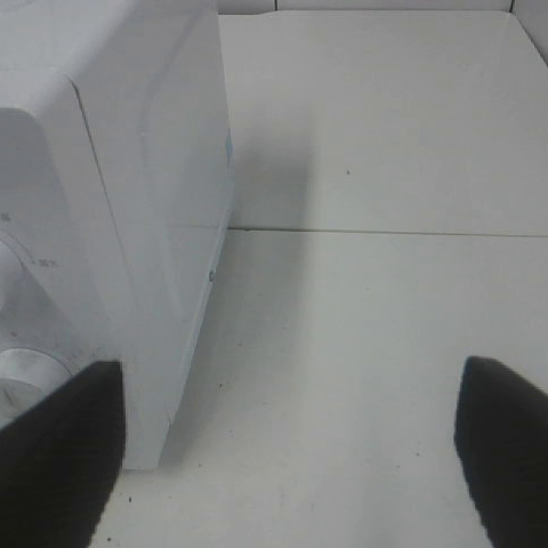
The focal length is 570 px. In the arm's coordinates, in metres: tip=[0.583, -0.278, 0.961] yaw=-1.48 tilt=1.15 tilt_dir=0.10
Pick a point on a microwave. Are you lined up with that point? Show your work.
Microwave: at (63, 228)
Spot straight below the gripper: below the image
Gap right in the image ≈ -0.087 m
Gap up in the image ≈ 0.101 m
Image right, in the arm's axes = (cos(yaw), sin(yaw)) = (cos(-1.48), sin(-1.48)) = (0.091, -0.996)
Image up, in the arm's axes = (-sin(yaw), cos(yaw)) = (0.996, 0.091)
Move = gap right × image right + gap up × image up = -0.087 × (0.091, -0.996) + 0.101 × (0.996, 0.091) = (0.093, 0.096) m
Goal = tip + move = (0.583, -0.278) + (0.093, 0.096) = (0.676, -0.182) m
Distance to move = √(0.093² + 0.096²) = 0.134 m
Lined up (within 0.02 m)? 0.134 ≥ 0.02, so no
